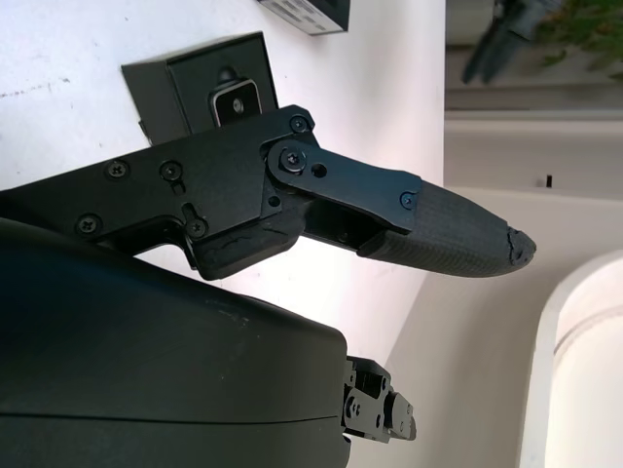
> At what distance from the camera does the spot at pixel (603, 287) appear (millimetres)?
952 mm.
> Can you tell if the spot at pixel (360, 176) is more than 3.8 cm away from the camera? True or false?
True.
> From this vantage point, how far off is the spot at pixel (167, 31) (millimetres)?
235 mm.
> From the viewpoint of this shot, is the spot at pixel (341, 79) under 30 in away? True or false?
True.
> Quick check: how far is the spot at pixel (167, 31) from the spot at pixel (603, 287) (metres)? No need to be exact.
1.11 m.
